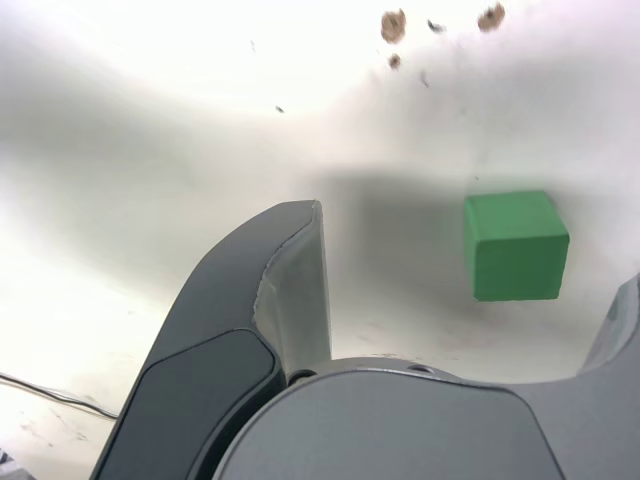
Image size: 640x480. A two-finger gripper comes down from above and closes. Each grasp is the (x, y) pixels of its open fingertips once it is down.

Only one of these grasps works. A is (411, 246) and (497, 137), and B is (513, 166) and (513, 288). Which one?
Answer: B

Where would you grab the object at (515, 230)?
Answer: [[430, 243], [583, 237]]

